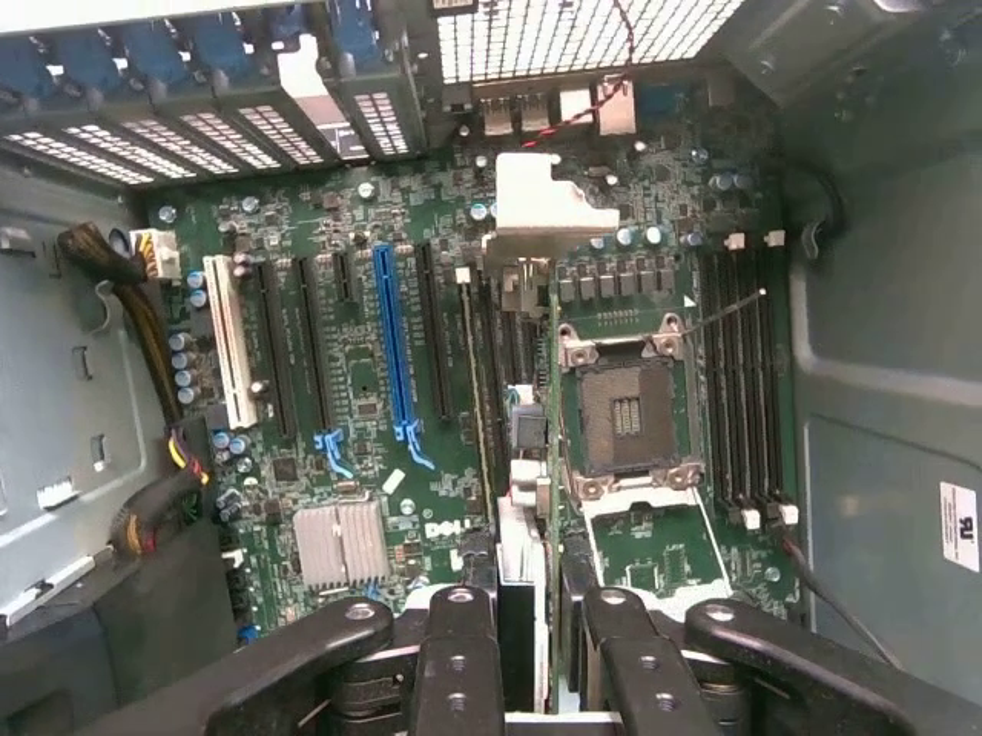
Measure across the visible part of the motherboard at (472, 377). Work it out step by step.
Actual size ≈ 31.7 cm
Opposite edges: (184, 407), (787, 346)
Size in pixels = √((787 - 184)² + (407 - 346)²) = 606 px
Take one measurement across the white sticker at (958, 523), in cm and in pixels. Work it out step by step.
Actual size ≈ 3.0 cm
Opposite edges: (957, 487), (961, 565)
Size in pixels = √((961 - 957)² + (565 - 487)²) = 78 px
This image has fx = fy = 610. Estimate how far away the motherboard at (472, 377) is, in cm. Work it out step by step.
Depth = focal length · actual size / size in pixels = 610 · 31.7 / 606 = 31.9 cm
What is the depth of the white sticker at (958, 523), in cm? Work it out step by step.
Depth = focal length · actual size / size in pixels = 610 · 3.0 / 78 = 23.5 cm
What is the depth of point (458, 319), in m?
0.310
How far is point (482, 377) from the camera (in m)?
0.311
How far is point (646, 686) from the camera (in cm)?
7.9
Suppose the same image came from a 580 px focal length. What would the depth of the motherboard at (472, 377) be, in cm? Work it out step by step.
Depth = focal length · actual size / size in pixels = 580 · 31.7 / 606 = 30.3 cm
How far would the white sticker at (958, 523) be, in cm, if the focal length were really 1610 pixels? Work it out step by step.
Depth = focal length · actual size / size in pixels = 1610 · 3.0 / 78 = 61.9 cm
